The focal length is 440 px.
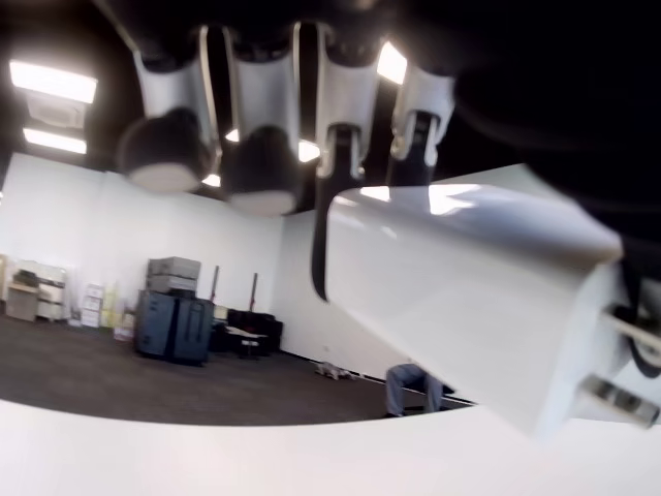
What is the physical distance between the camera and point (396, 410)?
3.17 m

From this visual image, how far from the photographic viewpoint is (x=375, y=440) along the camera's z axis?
0.56 metres

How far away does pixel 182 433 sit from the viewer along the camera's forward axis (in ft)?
1.49

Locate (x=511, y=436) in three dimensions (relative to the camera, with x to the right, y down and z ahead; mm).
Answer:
(301, 305, 605)

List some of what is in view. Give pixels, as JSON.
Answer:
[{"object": "charger", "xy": [465, 300]}]

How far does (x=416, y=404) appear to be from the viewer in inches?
132.74

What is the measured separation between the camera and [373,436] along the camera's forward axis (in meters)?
0.58

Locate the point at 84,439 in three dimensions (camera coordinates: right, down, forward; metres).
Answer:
(-0.248, 0.192, 0.346)

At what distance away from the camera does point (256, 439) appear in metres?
0.49

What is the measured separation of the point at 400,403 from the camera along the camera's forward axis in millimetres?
3173

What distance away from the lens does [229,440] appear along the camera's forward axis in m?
0.47
